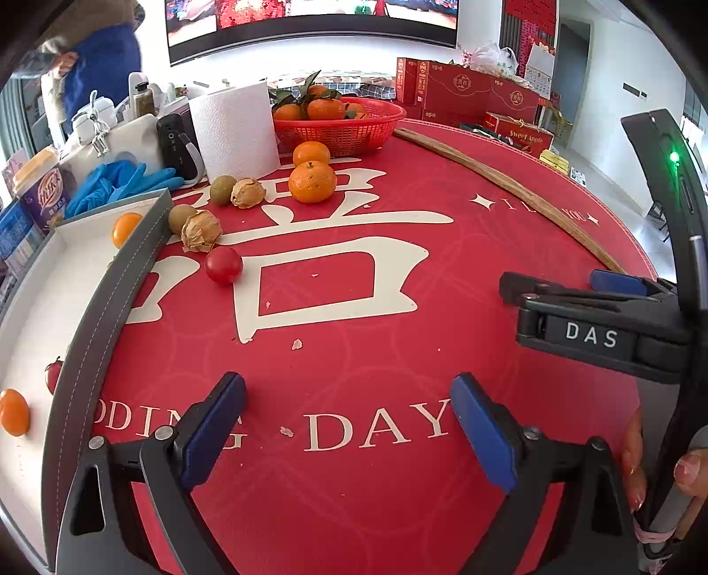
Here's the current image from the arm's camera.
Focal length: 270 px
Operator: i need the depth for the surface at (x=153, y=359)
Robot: 12.1 centimeters
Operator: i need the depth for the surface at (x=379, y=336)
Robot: 13.4 centimeters
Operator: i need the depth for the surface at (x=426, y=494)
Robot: 8.6 centimeters
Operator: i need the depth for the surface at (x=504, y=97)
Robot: 102.8 centimeters
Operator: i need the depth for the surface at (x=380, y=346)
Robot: 13.0 centimeters
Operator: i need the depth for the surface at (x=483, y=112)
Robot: 110.9 centimeters
